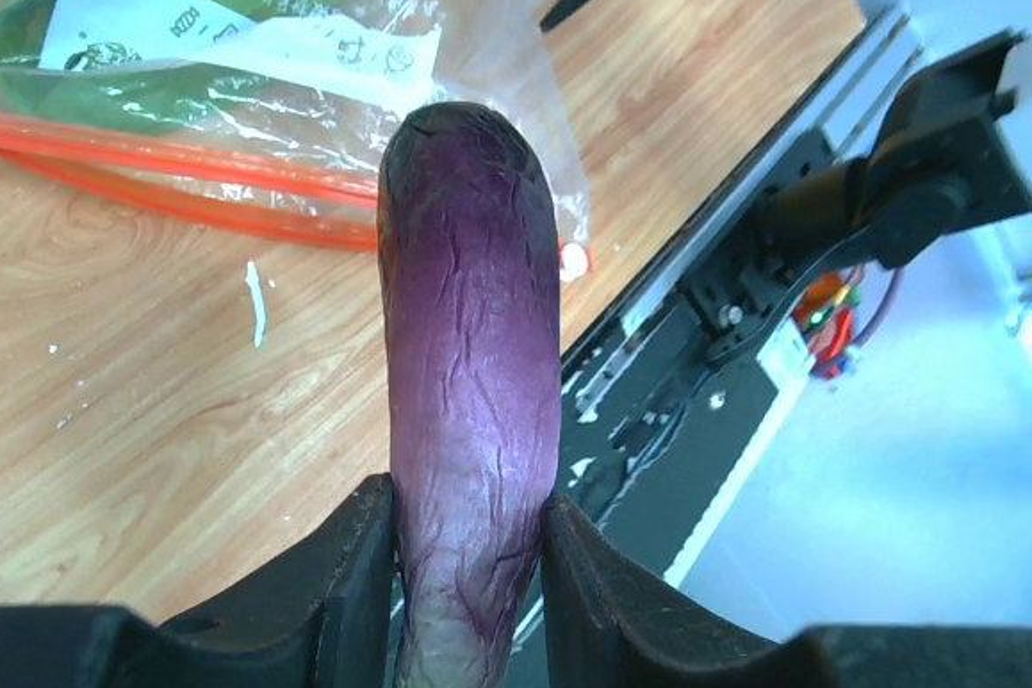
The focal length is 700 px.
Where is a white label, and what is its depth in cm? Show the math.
Position in the image: (107, 24)
Opposite edges: (52, 17), (434, 67)
Apparent span = √((434 - 52)² + (67 - 17)²) = 385 px
Physical span ≈ 13.0 cm
Distance = focal length · physical span / apparent span = 700 · 13.0 / 385 = 23.6 cm
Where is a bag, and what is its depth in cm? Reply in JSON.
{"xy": [221, 104], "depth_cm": 23.5}
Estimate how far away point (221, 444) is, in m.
0.264
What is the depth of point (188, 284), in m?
0.262
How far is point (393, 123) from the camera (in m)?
0.257
